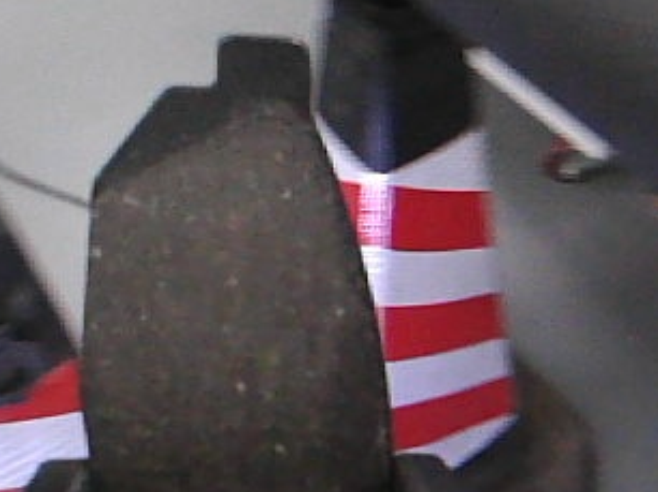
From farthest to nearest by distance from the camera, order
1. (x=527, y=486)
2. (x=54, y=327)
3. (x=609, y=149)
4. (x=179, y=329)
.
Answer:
(x=527, y=486) → (x=54, y=327) → (x=609, y=149) → (x=179, y=329)

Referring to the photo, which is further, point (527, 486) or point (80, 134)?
point (80, 134)

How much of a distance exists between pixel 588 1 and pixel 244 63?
0.475 metres

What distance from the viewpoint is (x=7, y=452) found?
741 millimetres

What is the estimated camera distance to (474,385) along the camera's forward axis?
1.059m

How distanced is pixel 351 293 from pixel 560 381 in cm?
122.6

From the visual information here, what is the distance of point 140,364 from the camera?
0.382ft

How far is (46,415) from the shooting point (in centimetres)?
74.2

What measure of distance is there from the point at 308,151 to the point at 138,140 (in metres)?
0.019

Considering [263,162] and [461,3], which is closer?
[263,162]

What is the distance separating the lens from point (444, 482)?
11.8 cm

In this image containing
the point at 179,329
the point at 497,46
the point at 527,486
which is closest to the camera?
the point at 179,329

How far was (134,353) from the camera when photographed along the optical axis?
11.6 centimetres

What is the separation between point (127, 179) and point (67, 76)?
168.6cm

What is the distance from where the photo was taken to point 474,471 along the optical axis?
1138 mm

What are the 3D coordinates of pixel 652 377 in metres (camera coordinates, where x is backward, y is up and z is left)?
(-1.306, -0.158, -0.384)

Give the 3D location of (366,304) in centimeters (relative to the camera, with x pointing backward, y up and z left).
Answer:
(-12.0, -0.7, -0.4)

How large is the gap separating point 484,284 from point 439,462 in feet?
2.836

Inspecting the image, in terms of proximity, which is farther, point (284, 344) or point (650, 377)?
point (650, 377)

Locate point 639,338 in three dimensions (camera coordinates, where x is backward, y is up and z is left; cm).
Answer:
(-134.5, -11.5, -38.0)

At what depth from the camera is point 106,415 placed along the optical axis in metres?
0.117

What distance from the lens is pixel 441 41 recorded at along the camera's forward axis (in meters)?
0.783
